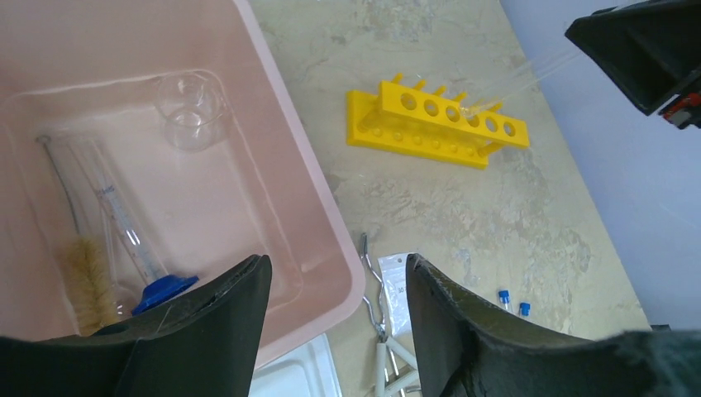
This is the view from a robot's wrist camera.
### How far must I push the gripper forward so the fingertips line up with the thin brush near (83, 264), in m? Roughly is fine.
0.08

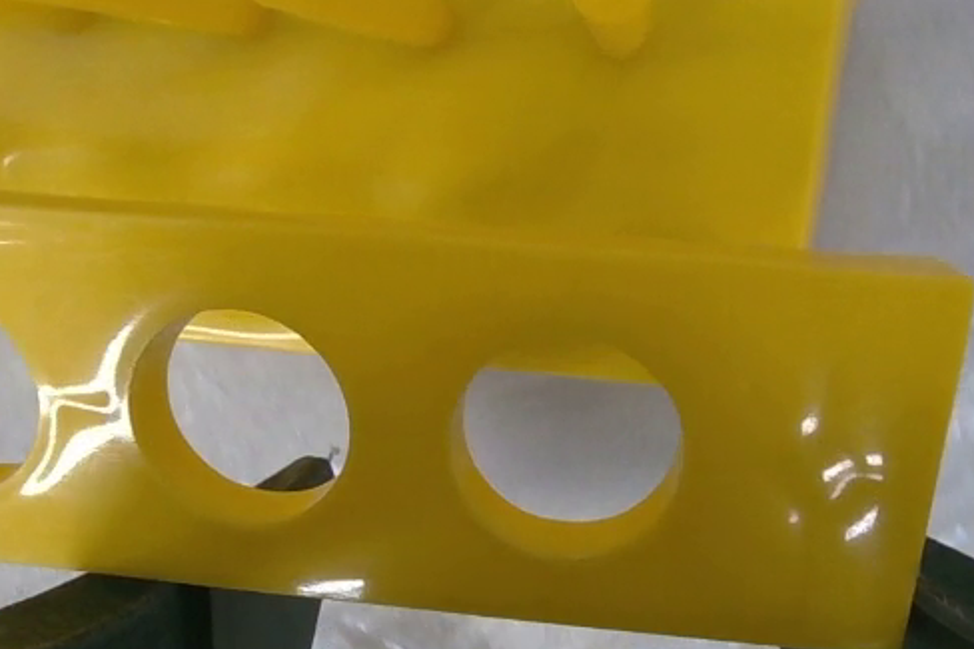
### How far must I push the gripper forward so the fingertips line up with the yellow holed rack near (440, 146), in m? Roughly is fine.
0.04

